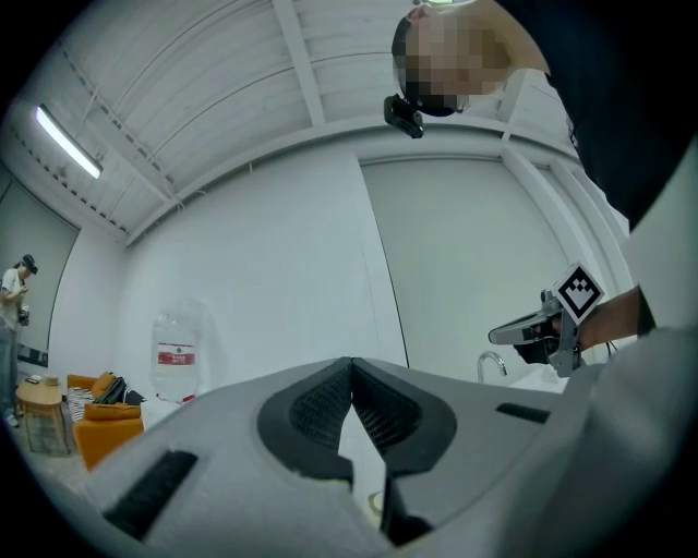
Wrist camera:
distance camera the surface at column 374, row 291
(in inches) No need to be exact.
27

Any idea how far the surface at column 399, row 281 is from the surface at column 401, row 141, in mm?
1235

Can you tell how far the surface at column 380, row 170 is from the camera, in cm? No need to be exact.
124

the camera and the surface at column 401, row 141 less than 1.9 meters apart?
yes

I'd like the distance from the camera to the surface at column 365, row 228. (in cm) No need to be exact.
83

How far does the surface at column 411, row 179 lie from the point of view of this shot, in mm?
1155

